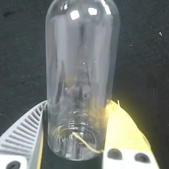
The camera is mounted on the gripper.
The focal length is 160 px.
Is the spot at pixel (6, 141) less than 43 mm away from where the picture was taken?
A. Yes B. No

B. No

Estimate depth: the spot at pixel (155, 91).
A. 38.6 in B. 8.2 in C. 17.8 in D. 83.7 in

B. 8.2 in

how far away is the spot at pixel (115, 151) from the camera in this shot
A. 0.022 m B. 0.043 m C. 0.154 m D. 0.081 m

D. 0.081 m

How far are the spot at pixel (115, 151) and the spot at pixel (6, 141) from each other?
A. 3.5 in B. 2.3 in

B. 2.3 in

